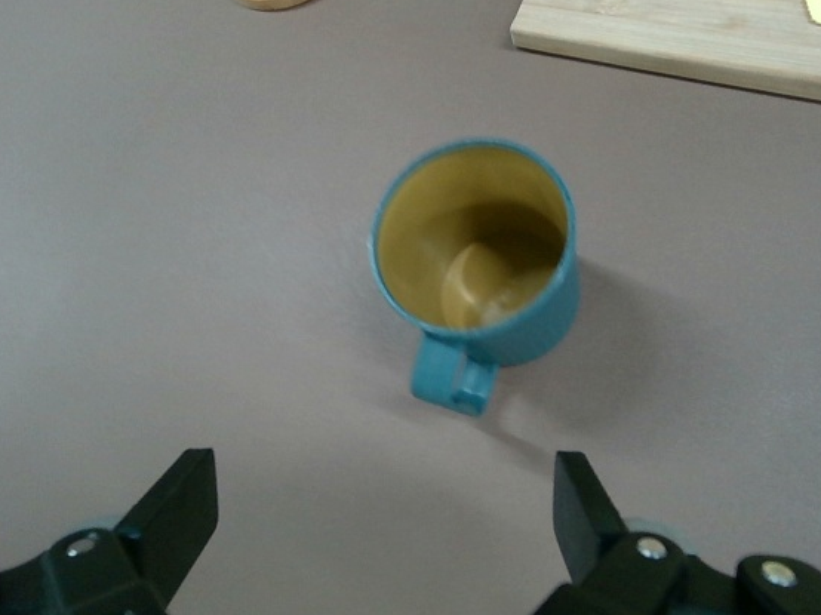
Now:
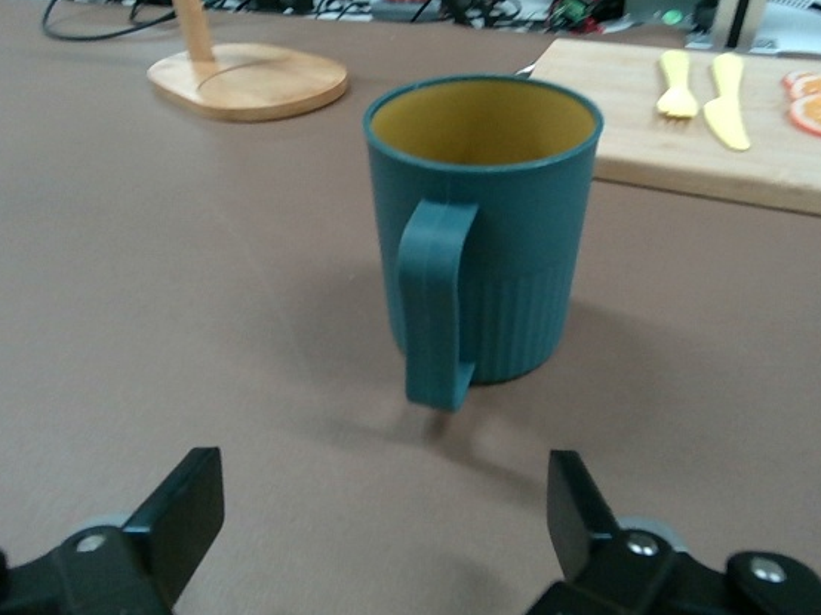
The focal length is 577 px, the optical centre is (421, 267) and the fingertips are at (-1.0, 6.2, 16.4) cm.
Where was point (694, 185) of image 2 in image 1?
[754, 83]
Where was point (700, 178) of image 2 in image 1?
[761, 77]
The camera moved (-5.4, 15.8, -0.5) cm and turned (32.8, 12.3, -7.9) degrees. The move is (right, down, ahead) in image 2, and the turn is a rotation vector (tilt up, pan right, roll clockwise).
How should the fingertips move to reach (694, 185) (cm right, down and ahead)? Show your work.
In image 1: (754, 83)
Lens distortion: small
Without the rotation = (754, 83) rotated by (-32.8, -12.3, 7.9) degrees = (602, 460)
Disparity in y = 460 - 185 = 275 px
Pixels from centre = 460 - 267 = 193 px
Depth = (focal length × move down - pixels from centre × move ahead) / disparity = (577 × 15.8 - 193 × (-0.5)) / 275 = (9116.6 - (-96.5)) / 275 = 9213.1 / 275 = 33.5 cm
Right of the camera ≈ 16.0 cm
Down from the camera ≈ -4.8 cm
Offset = (right, down, depth) - fingertips = (16.0, -4.8, 33.5) - (-1.0, 6.2, 16.4) = (17.0, -11.0, 17.1) cm
Between the fingers? no
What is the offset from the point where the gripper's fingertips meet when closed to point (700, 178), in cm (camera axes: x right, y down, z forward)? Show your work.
In image 1: (761, 77)
Lens distortion: small
Without the rotation = (761, 77) rotated by (-32.8, -12.3, 7.9) degrees = (608, 456)
Disparity in y = 456 - 178 = 278 px
Pixels from centre = 456 - 267 = 189 px
Depth = (focal length × move down - pixels from centre × move ahead) / disparity = (577 × 15.8 - 189 × (-0.5)) / 278 = (9116.6 - (-94.5)) / 278 = 9211.1 / 278 = 33.1 cm
Right of the camera ≈ 16.2 cm
Down from the camera ≈ -5.1 cm
Offset = (right, down, depth) - fingertips = (16.2, -5.1, 33.1) - (-1.0, 6.2, 16.4) = (17.2, -11.3, 16.7) cm
Between the fingers? no
